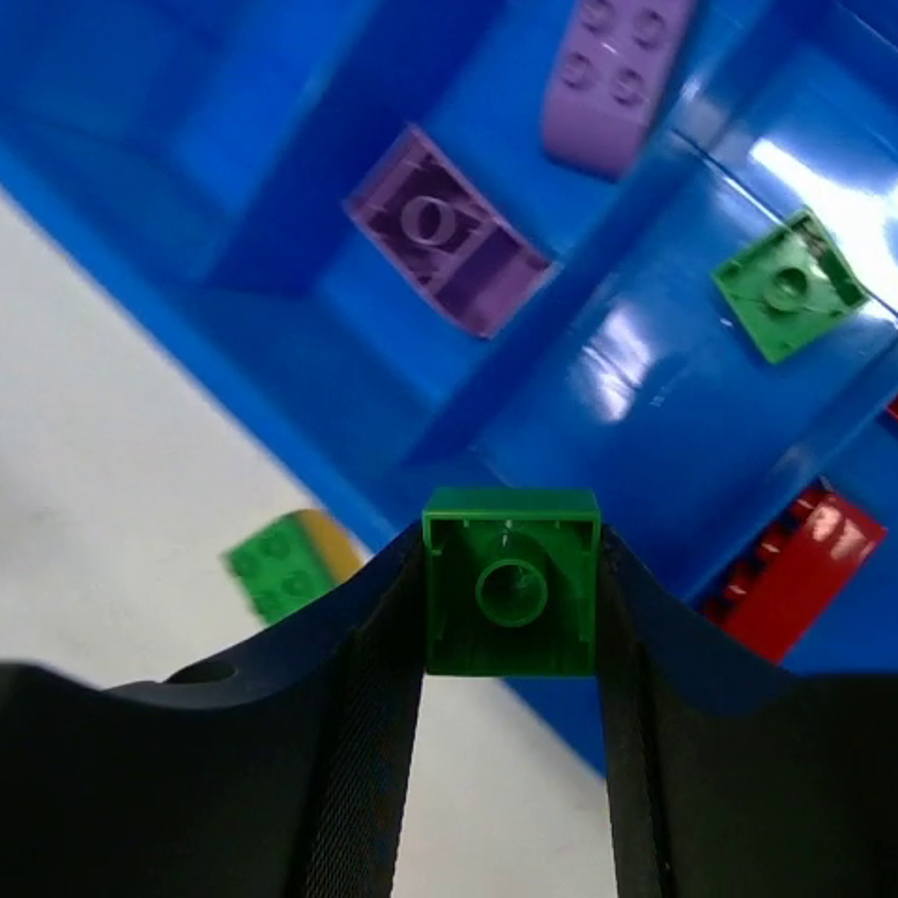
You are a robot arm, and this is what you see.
direct distance the purple lego at (418, 206)–the bright-blue divided plastic tray at (189, 141): 123 millimeters
the purple lego at (418, 206) width (real): 31 millimeters
real length of the purple lego at (418, 206): 57 millimeters
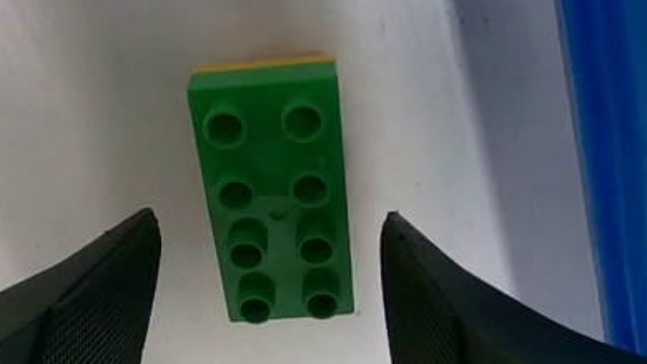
the green brick at (266, 118) width (real): 31 millimeters
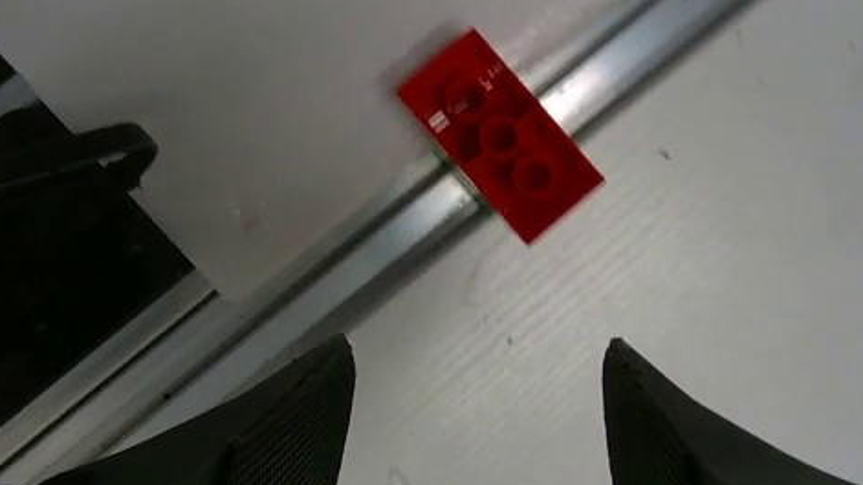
the red plastic brick at (490, 123) width (real): 32 millimeters
